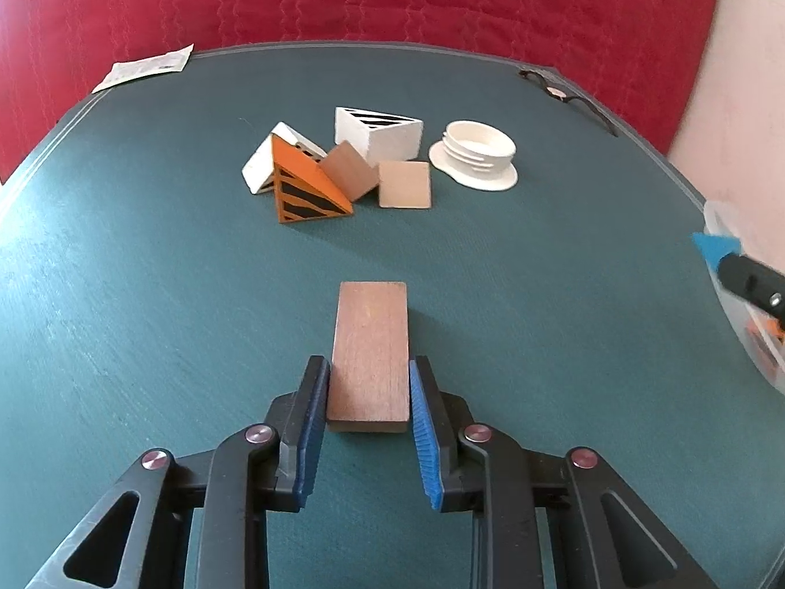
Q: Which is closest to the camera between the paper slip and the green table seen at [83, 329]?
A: the green table
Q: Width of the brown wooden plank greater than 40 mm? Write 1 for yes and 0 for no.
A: 0
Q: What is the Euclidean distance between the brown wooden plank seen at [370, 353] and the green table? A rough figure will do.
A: about 138 mm
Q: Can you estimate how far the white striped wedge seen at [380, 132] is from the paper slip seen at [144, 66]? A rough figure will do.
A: about 424 mm
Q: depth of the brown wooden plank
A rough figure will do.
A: about 120 mm
